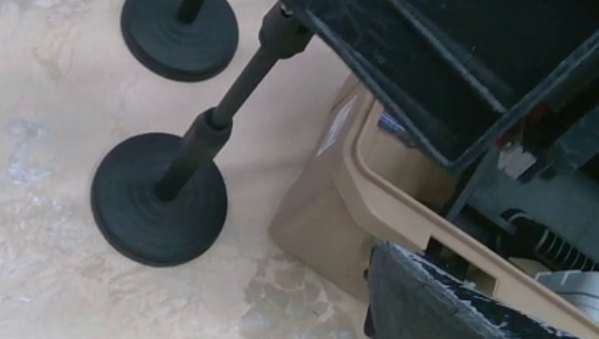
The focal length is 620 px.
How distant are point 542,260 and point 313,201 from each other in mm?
214

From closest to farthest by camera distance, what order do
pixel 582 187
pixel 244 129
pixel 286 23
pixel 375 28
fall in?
pixel 375 28 < pixel 286 23 < pixel 244 129 < pixel 582 187

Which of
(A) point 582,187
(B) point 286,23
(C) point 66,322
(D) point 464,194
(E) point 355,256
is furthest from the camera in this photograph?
(A) point 582,187

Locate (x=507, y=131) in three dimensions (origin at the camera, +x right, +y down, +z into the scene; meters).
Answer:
(0.059, -0.011, 0.188)

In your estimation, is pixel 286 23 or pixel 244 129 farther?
pixel 244 129

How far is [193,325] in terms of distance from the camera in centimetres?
46.8

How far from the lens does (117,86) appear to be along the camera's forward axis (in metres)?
0.511

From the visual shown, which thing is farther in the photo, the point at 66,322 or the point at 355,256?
the point at 355,256

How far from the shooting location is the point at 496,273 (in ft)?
1.270

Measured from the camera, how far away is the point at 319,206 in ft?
1.425

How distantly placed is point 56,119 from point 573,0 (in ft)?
1.338

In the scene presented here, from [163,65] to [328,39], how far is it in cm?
34.6

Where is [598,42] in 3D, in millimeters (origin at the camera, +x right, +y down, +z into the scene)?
(73, -31, 161)

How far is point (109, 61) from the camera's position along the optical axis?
51.7 cm

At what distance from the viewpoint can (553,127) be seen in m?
0.182

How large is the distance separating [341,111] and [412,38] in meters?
0.344

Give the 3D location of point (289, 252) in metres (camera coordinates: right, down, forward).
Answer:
(-0.010, 0.069, 0.526)

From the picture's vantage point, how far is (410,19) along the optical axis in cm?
19.0

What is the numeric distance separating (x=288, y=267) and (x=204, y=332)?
9.1cm

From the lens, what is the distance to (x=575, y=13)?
0.170 m

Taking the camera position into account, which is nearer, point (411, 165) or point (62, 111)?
point (62, 111)

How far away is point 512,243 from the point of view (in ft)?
1.816

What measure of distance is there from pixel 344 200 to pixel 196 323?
0.171 metres
